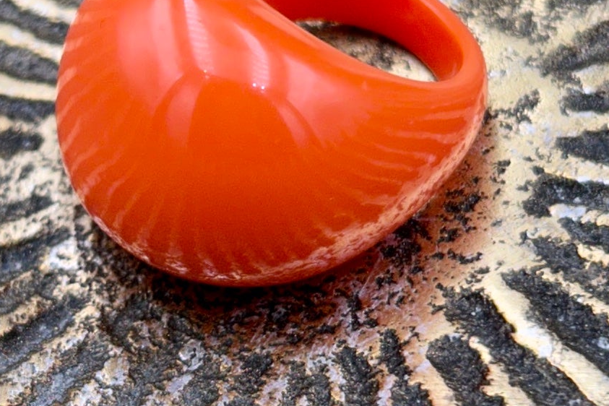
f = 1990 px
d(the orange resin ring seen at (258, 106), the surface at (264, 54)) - 0.3 centimetres
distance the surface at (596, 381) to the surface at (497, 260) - 1.2 centimetres
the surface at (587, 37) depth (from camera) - 15.9 centimetres
